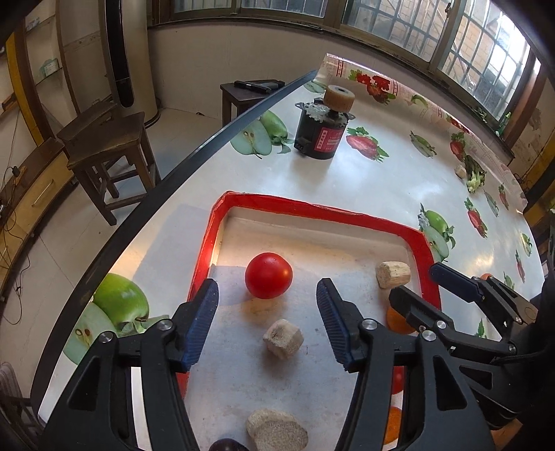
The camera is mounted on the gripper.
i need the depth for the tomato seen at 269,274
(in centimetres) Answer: 13.7 cm
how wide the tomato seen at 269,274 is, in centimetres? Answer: 3.2 cm
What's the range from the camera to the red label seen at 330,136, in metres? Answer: 0.225 m
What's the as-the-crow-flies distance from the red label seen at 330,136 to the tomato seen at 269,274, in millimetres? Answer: 177 mm
